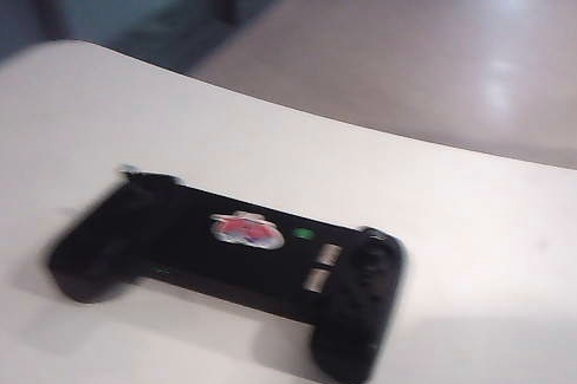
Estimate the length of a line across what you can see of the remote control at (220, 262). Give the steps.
True span ≈ 21.3 cm
Edges: (80, 219), (390, 315)
Span in the image = √((390 - 80)² + (315 - 219)²) = 325 px
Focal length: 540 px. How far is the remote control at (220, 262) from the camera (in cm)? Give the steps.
Depth = focal length × true span / span in the image = 540 × 21.3 / 325 = 35.4 cm
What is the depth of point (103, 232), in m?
0.350
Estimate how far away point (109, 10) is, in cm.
163.4
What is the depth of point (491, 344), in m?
0.356
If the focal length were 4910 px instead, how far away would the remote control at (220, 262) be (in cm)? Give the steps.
Depth = focal length × true span / span in the image = 4910 × 21.3 / 325 = 321.8 cm
